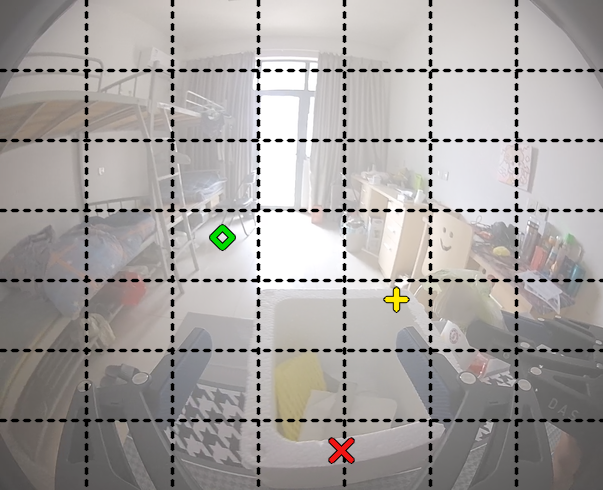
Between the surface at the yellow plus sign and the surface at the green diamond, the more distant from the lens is the surface at the green diamond.
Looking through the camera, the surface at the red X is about 0.10 metres away.
